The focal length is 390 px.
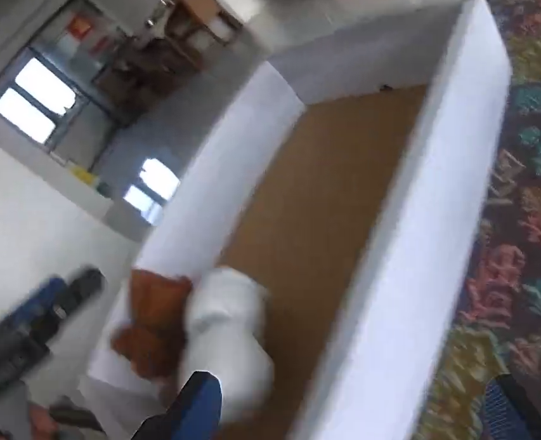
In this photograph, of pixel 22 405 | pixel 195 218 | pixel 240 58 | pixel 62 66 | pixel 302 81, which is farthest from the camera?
pixel 62 66

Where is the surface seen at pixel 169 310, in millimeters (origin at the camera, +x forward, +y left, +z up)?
(376, 103, -87)

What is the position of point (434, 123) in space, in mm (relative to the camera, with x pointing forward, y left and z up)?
(212, -94, 59)

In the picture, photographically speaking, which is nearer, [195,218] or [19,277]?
[195,218]

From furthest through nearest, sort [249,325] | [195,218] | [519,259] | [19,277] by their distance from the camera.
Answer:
[19,277] > [195,218] > [249,325] > [519,259]

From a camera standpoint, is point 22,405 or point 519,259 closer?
point 22,405

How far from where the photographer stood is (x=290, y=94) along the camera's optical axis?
0.54 metres

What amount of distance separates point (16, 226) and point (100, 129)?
10.830 feet

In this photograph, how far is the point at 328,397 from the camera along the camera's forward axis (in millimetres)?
162

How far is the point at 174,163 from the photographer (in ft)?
9.14

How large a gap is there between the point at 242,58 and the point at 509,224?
3.29 metres

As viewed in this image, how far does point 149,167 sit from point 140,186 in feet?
0.61

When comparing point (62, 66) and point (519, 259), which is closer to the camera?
point (519, 259)

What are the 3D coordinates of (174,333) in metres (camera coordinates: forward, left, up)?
(0.382, 0.102, -0.111)

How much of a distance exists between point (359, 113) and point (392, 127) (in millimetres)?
70

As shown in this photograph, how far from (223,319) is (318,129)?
29.2 cm

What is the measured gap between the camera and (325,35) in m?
0.44

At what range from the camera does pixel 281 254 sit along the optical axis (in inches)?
15.84

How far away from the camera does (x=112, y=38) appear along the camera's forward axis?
15.389ft

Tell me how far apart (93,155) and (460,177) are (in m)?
5.09

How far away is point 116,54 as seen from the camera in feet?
14.77

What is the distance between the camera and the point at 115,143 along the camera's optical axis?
4617 millimetres

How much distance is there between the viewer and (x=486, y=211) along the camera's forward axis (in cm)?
26.8
